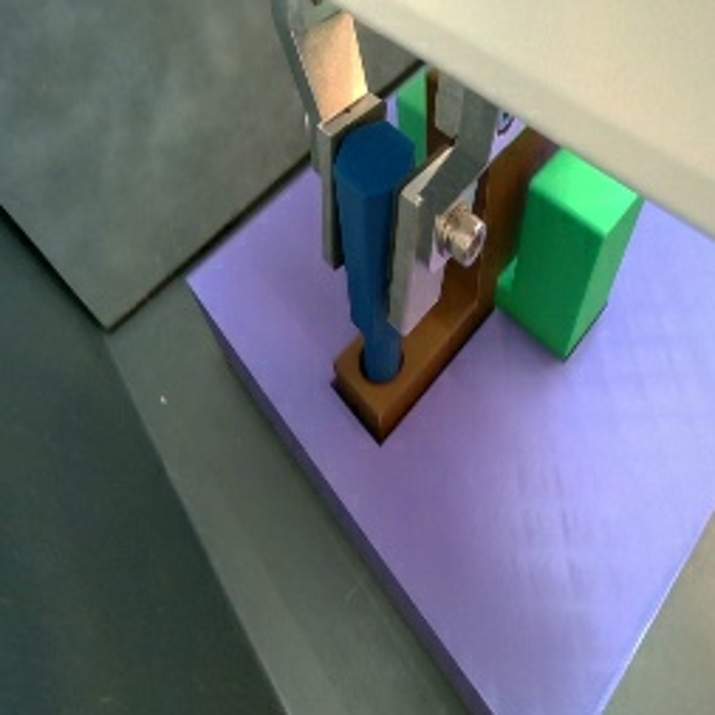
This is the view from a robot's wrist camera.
Comparing the surface at 360,368 with the surface at 365,300, the nearer to the camera is the surface at 365,300.
From the viewpoint of this photo, the surface at 145,176 is 31 cm away.
Subtracting the depth of the surface at 405,162 from that of the surface at 546,512 gives 4 cm.
The picture puts the surface at 57,676 at a depth of 12 cm.
The range from the camera to the surface at 292,397 is 20 cm.
From the surface at 145,176 to the surface at 365,300 it is 23 cm.
